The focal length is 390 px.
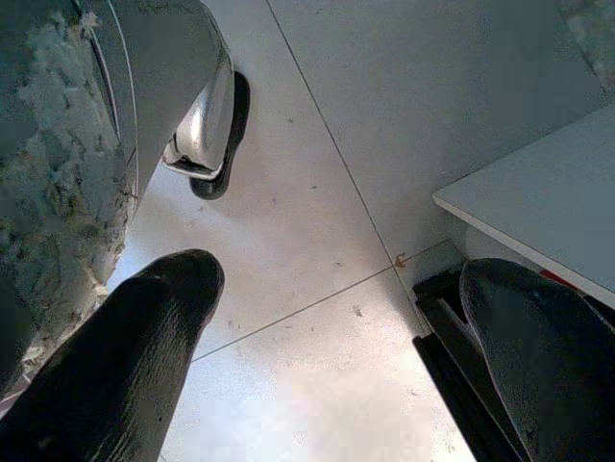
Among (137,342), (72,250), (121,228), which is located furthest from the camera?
(121,228)

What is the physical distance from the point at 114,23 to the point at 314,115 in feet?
1.71

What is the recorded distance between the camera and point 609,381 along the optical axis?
60 mm

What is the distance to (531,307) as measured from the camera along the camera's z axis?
0.240ft

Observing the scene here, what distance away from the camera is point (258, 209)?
2.040 feet

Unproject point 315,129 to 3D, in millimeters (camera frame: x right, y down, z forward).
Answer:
(14, -154, 614)

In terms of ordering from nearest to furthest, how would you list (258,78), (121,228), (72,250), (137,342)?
(137,342), (72,250), (121,228), (258,78)

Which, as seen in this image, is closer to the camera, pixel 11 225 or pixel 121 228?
pixel 11 225

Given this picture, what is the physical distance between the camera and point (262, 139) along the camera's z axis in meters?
0.60

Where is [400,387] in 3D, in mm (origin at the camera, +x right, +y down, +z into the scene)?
(176, 302, 728)

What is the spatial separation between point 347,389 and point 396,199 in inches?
14.30

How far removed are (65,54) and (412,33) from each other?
60.5cm

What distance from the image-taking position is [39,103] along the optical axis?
0.08 m

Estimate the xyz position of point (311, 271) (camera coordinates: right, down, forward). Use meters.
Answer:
(0.008, 0.076, 0.657)

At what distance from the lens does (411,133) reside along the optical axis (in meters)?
0.63

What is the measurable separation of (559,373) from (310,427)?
0.77 metres

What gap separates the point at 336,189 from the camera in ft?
2.10

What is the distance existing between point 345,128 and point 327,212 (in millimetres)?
137

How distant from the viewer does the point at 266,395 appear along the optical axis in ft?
2.33

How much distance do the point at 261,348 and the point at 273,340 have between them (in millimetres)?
27

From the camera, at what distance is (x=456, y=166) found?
63.6 cm

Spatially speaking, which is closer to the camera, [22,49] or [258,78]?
[22,49]

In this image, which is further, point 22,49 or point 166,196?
point 166,196
